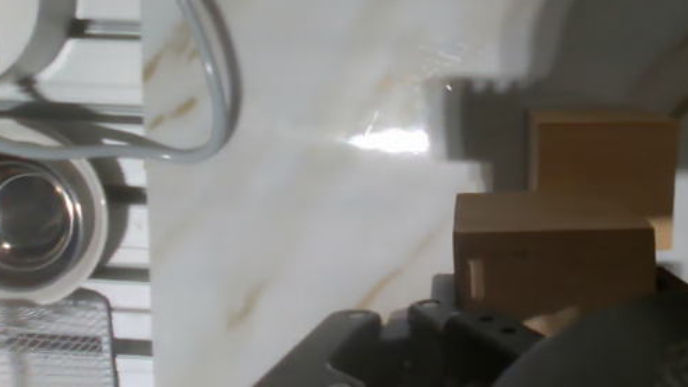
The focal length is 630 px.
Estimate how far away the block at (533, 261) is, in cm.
15.8
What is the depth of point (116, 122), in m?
0.344
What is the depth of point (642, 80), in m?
0.327
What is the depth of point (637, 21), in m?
0.322
